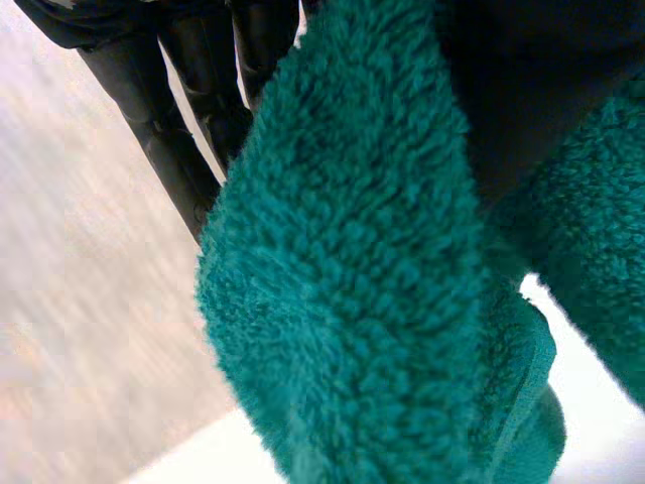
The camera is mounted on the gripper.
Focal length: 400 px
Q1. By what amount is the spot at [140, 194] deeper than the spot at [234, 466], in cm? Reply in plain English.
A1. The difference in camera distance, the spot at [140, 194] minus the spot at [234, 466], is 10.8 cm.

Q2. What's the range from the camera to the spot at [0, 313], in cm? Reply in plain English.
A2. In this image, the depth of the spot at [0, 313] is roughly 43.2 cm.

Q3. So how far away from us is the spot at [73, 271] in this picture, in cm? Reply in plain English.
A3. Looking through the camera, the spot at [73, 271] is about 46.3 cm away.

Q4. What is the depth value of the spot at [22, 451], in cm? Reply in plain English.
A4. The camera is separated from the spot at [22, 451] by 43.1 cm.

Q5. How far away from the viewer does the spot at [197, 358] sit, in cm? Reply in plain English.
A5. In this image, the depth of the spot at [197, 358] is roughly 51.3 cm.

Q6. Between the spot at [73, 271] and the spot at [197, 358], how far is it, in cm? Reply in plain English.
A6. A string stretched from the spot at [197, 358] to the spot at [73, 271] would measure 18.2 cm.

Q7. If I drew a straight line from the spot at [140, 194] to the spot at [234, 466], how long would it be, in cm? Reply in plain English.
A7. The 3D distance between the spot at [140, 194] and the spot at [234, 466] comes to 33.7 cm.

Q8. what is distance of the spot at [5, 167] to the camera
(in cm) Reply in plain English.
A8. In this image, the depth of the spot at [5, 167] is roughly 44.3 cm.

